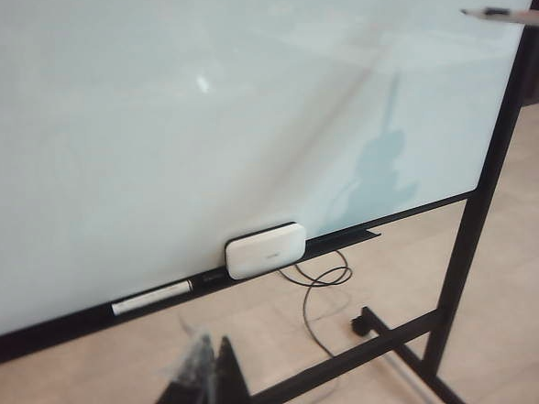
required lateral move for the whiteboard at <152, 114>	Left
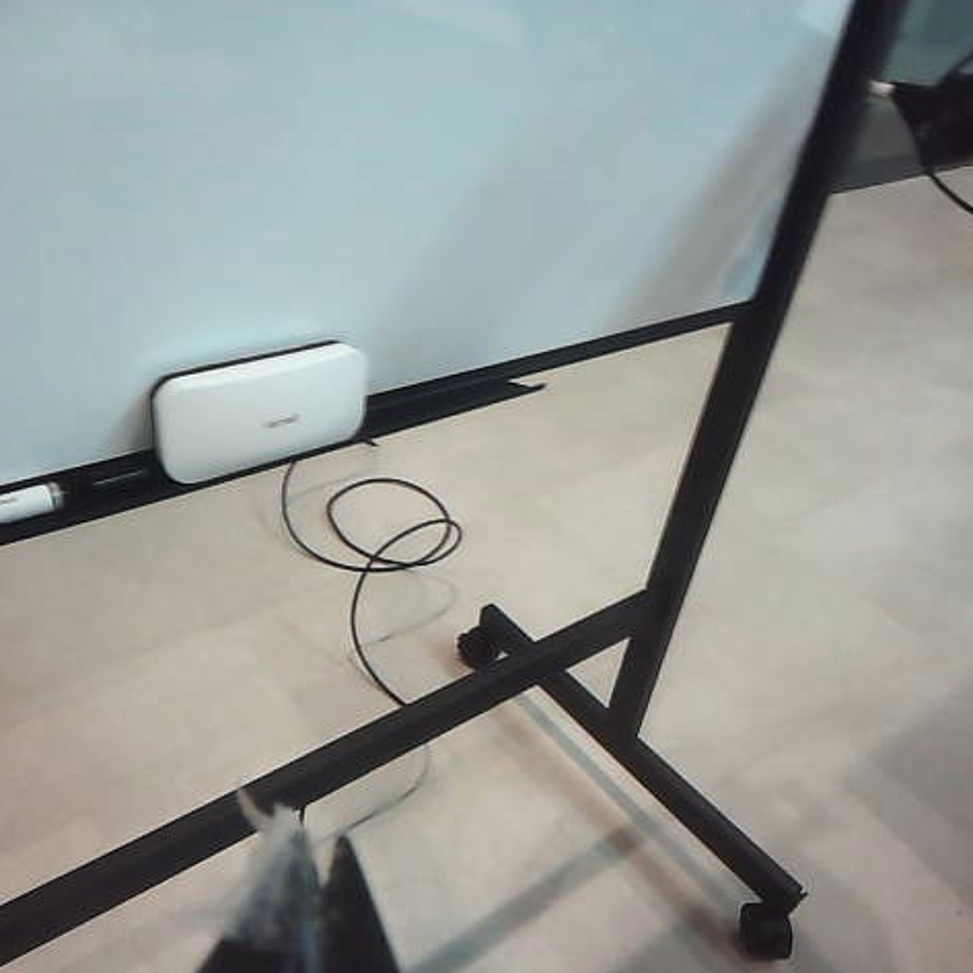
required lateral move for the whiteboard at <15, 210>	Left
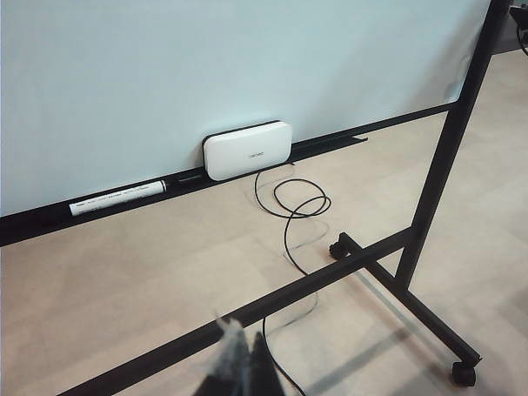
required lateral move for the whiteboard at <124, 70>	Left
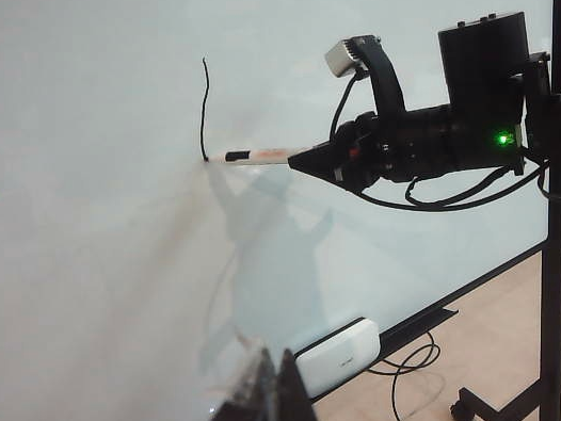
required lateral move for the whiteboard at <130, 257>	Left
